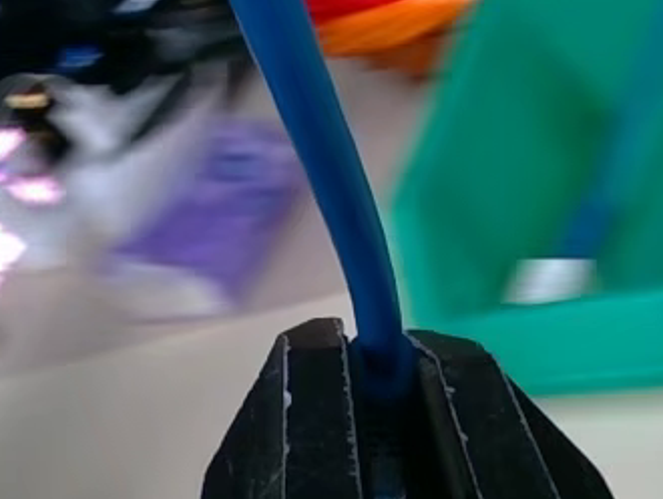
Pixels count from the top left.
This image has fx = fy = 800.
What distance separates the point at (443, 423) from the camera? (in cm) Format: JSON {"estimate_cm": 7.6}
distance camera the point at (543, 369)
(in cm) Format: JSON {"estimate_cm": 23.5}
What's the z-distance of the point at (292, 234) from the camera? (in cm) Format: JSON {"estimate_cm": 45.5}
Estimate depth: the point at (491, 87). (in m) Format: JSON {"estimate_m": 0.295}
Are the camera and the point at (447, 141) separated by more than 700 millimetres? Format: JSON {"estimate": false}
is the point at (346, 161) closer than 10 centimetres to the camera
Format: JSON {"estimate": true}
